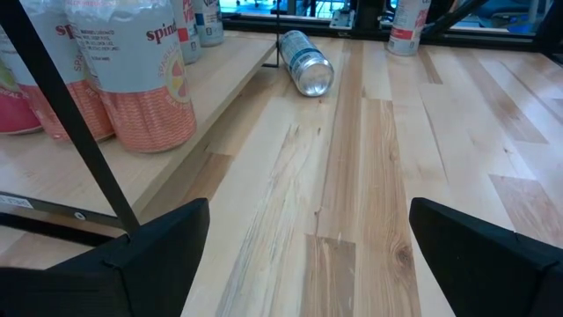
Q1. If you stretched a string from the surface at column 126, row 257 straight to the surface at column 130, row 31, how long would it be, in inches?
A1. 6.9 inches

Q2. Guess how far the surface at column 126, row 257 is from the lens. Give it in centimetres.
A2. 6.2 centimetres

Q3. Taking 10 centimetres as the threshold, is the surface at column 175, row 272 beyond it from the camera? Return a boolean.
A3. false

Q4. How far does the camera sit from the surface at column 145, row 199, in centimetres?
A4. 21.5 centimetres

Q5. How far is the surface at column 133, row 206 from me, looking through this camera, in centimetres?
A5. 20.3 centimetres

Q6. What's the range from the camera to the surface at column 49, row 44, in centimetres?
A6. 19.7 centimetres

